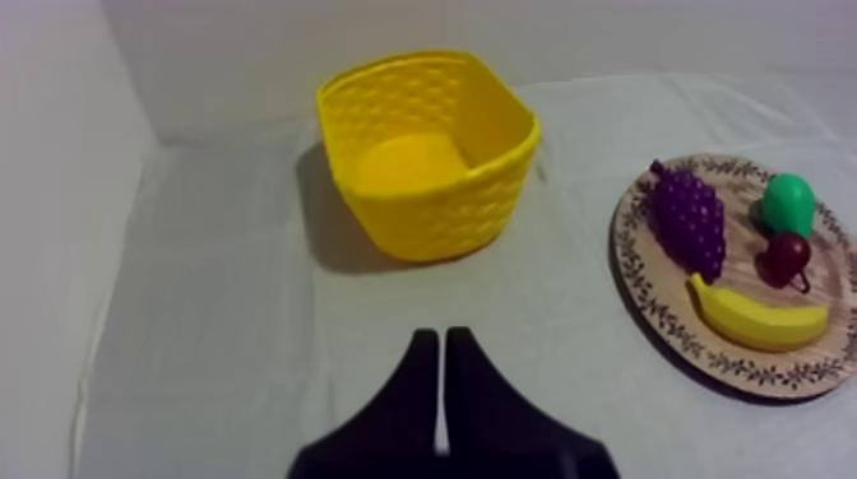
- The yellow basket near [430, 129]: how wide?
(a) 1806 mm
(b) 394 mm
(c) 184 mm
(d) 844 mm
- c
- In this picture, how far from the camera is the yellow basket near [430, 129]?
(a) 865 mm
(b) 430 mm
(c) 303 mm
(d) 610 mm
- d
